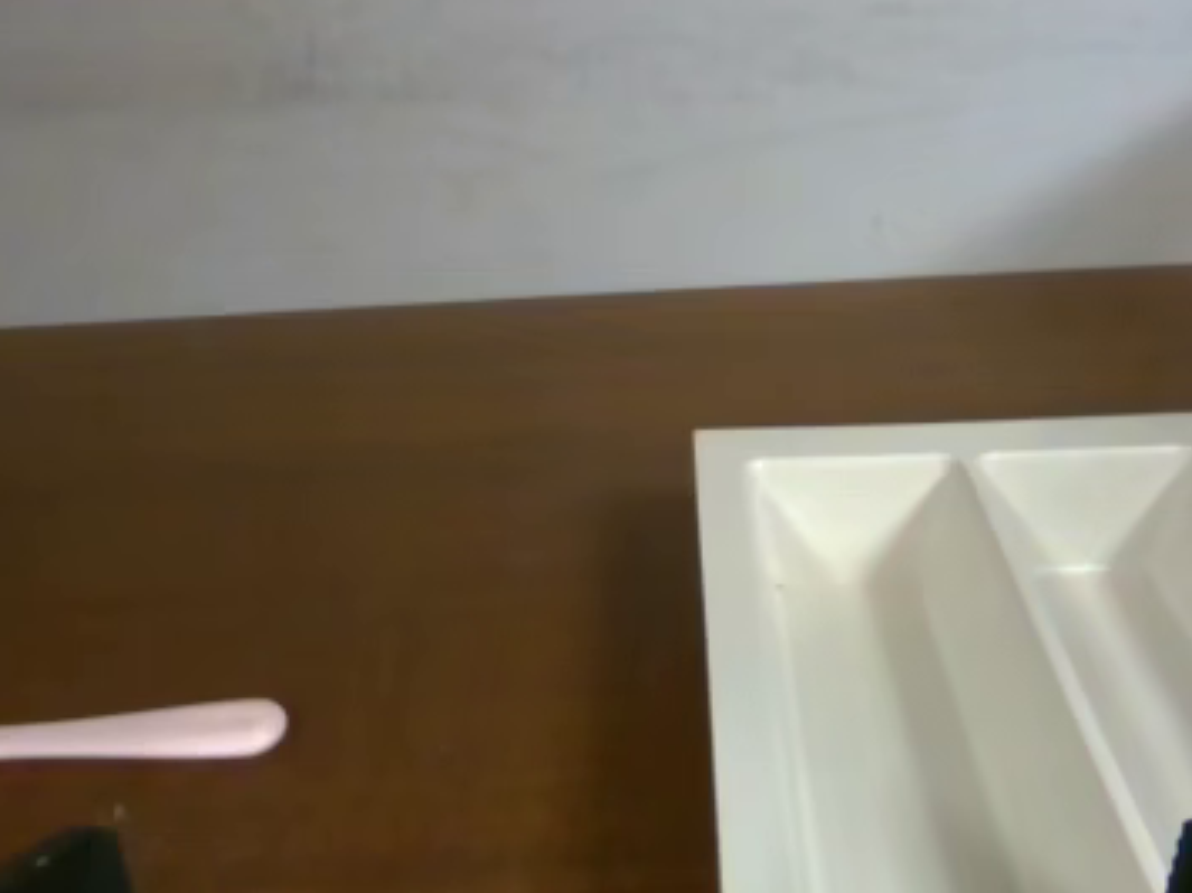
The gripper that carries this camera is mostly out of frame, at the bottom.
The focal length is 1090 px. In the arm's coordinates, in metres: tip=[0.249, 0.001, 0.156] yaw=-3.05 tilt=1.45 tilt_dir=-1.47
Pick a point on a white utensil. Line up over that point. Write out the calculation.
White utensil: pixel (233, 726)
Spot straight below the gripper: below the image
Offset right in the image ≈ -0.139 m
Offset up in the image ≈ 0.183 m
Image right, in the arm's axes = (cos(yaw), sin(yaw)) = (cos(-3.05), sin(-3.05)) = (-0.996, -0.091)
Image up, in the arm's axes = (-sin(yaw), cos(yaw)) = (0.091, -0.996)
Move = offset right × image right + offset up × image up = -0.139 × (-0.996, -0.091) + 0.183 × (0.091, -0.996) = (0.155, -0.170) m
Target = tip + move = (0.249, 0.001) + (0.155, -0.170) = (0.404, -0.169) m
Distance to move = √(0.155² + (-0.170)²) = 0.230 m
Lined up already (within 0.02 m)? 0.230 ≥ 0.02, so no
